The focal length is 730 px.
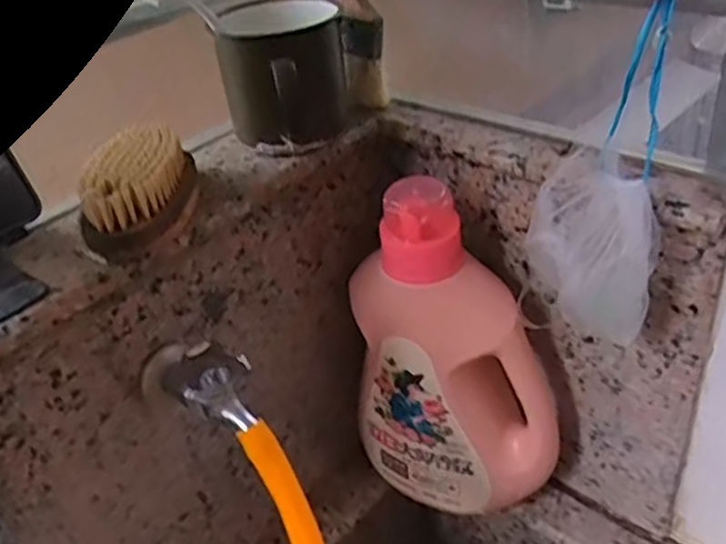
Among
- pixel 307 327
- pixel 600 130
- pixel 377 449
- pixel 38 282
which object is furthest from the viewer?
pixel 377 449

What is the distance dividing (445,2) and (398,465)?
39.4 centimetres

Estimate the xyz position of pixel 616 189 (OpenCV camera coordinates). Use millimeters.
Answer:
(150, -49, 432)

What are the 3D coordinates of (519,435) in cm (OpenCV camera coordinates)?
(13.0, 13.5, 60.5)

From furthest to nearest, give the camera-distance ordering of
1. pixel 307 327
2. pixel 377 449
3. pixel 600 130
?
pixel 377 449 → pixel 307 327 → pixel 600 130

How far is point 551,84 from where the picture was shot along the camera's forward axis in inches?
20.32

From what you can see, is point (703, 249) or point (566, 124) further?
point (566, 124)

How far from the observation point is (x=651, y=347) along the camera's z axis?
0.52 metres

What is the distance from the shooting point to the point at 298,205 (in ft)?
1.84

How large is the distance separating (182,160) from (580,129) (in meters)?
0.28

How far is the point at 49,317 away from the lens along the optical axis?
41.7 centimetres

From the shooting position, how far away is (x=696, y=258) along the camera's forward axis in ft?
1.52

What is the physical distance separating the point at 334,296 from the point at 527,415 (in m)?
0.19

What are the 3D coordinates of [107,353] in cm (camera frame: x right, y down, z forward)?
(-16.3, 5.2, 46.7)

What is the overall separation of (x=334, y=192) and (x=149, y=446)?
236 millimetres

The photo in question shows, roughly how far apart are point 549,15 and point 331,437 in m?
0.41

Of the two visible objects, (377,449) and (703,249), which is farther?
(377,449)

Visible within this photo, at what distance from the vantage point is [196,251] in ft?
1.62

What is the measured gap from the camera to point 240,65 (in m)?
0.52

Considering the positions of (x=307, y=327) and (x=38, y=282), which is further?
(x=307, y=327)

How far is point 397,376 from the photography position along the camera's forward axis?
589 mm

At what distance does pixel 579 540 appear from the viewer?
0.63m

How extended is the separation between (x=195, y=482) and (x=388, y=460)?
0.18 m
